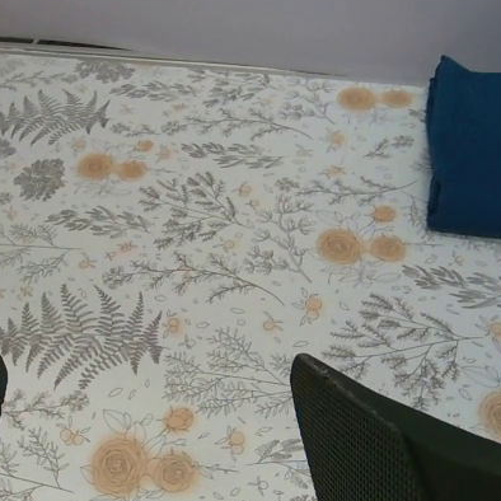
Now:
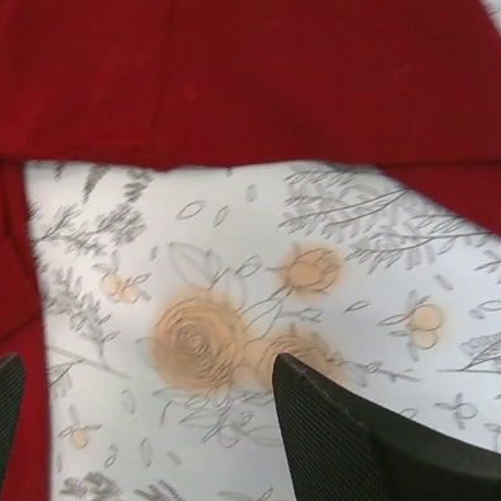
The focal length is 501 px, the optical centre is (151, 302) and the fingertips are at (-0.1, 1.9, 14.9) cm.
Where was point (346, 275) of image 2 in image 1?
[196, 420]
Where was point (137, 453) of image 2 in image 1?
out of view
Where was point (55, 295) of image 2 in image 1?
[28, 444]
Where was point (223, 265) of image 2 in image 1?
[132, 419]
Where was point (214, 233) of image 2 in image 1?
[128, 403]
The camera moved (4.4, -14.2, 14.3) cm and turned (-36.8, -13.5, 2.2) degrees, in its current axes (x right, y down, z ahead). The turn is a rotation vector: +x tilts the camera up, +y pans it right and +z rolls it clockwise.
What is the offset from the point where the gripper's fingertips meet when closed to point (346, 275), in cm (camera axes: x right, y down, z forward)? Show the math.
Match in image 1: (196, 420)
Lens distortion: small
Without the rotation = (196, 420) rotated by (36.8, 13.5, -2.2) degrees = (330, 75)
Shift in y = 75 - 275 = -200 px
Pixels from centre = 75 - 302 = -227 px
Depth = (focal length * move down - pixels from centre * move ahead) / shift = (501 * (-14.2) - (-227) * 14.3) / (-200) = (-7114.2 - (-3246.1)) / (-200) = -3868.1 / (-200) = 19.3 cm
Right of the camera = (x - centre x) * depth / focal length = (346 - 151) * 19.3 / 501 = 7.5 cm
Down from the camera = (y - centre y) * depth / focal length = (275 - 302) * 19.3 / 501 = -1.0 cm
Offset = (right, down, depth) - fingertips = (7.5, -1.0, 19.3) - (-0.1, 1.9, 14.9) = (7.6, -2.9, 4.4) cm
Is that point where the fingertips would close? no
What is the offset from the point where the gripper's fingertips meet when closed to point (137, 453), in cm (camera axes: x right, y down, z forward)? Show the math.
Match in image 1: out of view, so can't triangulate
Estimated depth ≈ 23.1 cm
Right of the camera = (x - centre x) * depth / focal length = (137 - 151) * 23.1 / 501 = -0.6 cm
Down from the camera = (y - centre y) * depth / focal length = (453 - 302) * 23.1 / 501 = 7.0 cm
Offset = (right, down, depth) - fingertips = (-0.6, 7.0, 23.1) - (-0.1, 1.9, 14.9) = (-0.5, 5.1, 8.2) cm
Is that point where the fingertips would close? no
